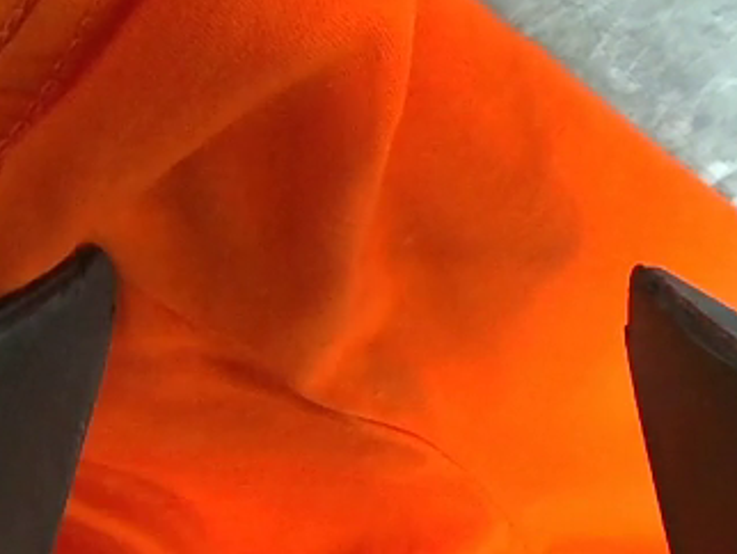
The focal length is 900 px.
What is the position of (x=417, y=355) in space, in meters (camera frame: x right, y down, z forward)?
(0.011, 0.016, 0.194)

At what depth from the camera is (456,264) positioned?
0.606ft

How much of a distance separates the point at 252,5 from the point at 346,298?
0.239ft

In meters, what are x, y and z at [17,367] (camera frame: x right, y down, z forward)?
(-0.045, 0.011, 0.118)

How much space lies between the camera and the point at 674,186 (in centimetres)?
18.9

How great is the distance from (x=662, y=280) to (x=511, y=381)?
77mm

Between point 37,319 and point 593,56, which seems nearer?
point 37,319

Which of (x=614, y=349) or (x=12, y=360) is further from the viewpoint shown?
(x=614, y=349)

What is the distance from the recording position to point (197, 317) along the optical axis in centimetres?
16.9

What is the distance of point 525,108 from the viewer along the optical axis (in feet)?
0.533

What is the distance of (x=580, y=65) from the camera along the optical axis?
0.170m

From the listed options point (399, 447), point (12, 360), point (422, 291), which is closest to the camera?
point (12, 360)

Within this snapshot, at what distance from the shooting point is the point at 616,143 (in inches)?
6.90

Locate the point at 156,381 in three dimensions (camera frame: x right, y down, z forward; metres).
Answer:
(-0.041, 0.020, 0.179)

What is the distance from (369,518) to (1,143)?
147 millimetres

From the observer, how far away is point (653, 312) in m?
0.133

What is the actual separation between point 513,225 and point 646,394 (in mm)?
53

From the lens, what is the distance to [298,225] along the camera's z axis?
0.508 feet

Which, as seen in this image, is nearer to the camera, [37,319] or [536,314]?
[37,319]

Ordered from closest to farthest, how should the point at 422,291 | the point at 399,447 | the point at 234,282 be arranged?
the point at 234,282, the point at 422,291, the point at 399,447

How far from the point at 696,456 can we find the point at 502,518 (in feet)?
0.415

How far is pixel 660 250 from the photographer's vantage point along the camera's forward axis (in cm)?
19.7
